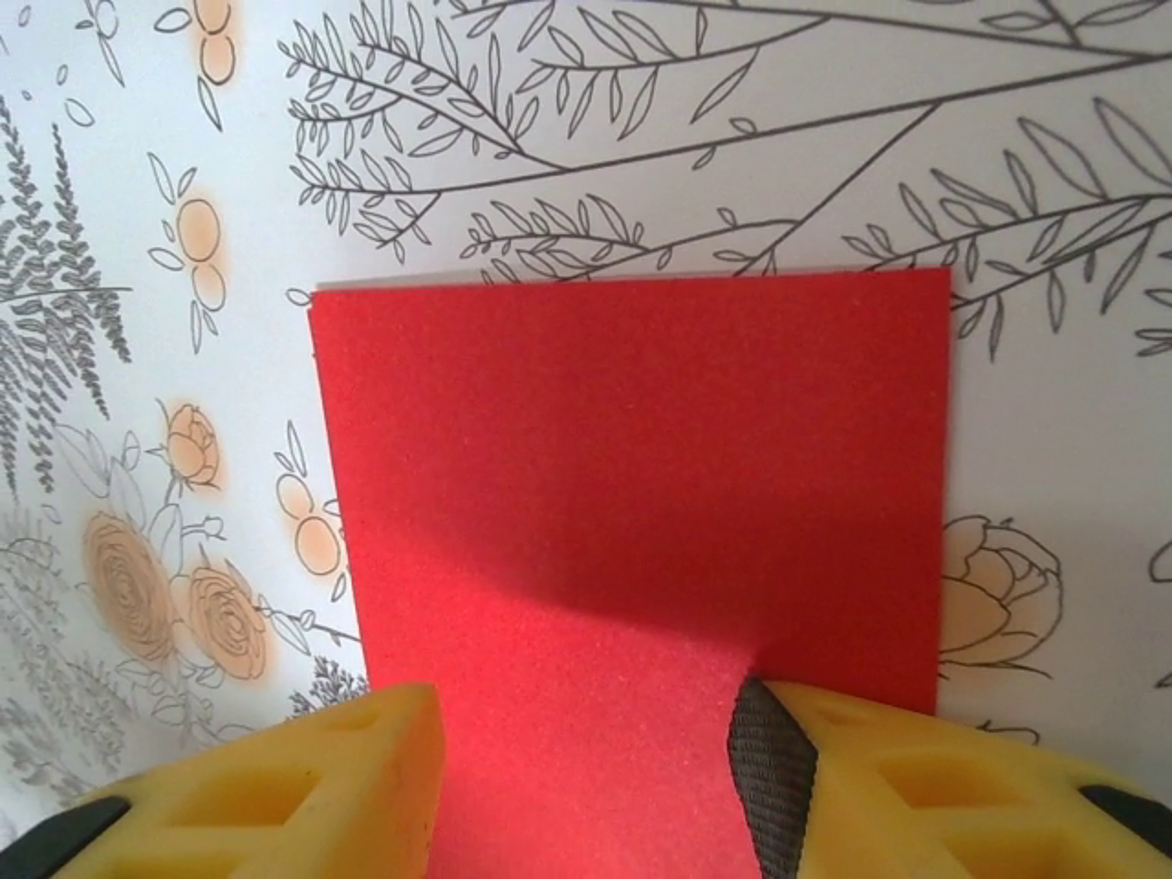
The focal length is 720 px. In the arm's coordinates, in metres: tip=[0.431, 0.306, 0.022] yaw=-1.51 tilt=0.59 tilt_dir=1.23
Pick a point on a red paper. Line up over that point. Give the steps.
Red paper: at (625, 493)
Where the gripper would land: (631, 680)
Offset right in the image ≈ 0.000 m
Offset up in the image ≈ 0.027 m
Image right, in the arm's axes = (cos(yaw), sin(yaw)) = (cos(-1.51), sin(-1.51)) = (0.061, -0.998)
Image up, in the arm's axes = (-sin(yaw), cos(yaw)) = (0.998, 0.061)
Move = offset right × image right + offset up × image up = 0.000 × (0.061, -0.998) + 0.027 × (0.998, 0.061) = (0.027, 0.002) m
Target = tip + move = (0.431, 0.306) + (0.027, 0.002) = (0.458, 0.308) m
Distance to move = √(0.027² + 0.002²) = 0.027 m
Lined up already (within 0.02 m)? 0.027 ≥ 0.02, so no
